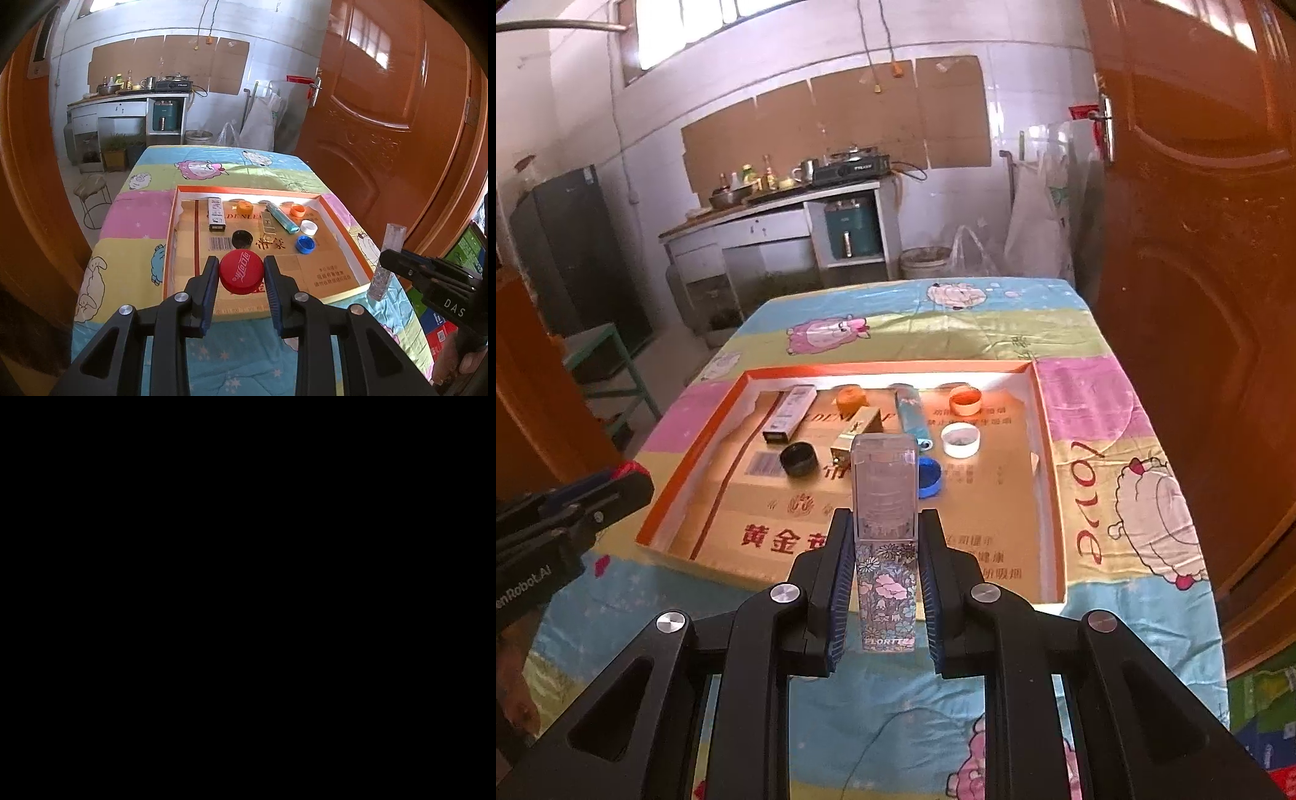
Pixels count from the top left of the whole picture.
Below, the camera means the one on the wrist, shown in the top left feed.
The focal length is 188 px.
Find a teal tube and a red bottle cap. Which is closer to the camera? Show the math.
Teal tube: at (282, 217), depth ≈ 32.6 cm
Red bottle cap: at (241, 274), depth ≈ 11.1 cm
Compare the depths: 11.1 < 32.6
Answer: red bottle cap
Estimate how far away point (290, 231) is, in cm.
30.5
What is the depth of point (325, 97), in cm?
76.9
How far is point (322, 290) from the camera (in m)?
0.236
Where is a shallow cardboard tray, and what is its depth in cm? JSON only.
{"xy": [345, 267], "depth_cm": 27.4}
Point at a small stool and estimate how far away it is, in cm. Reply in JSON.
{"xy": [90, 187], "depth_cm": 86.7}
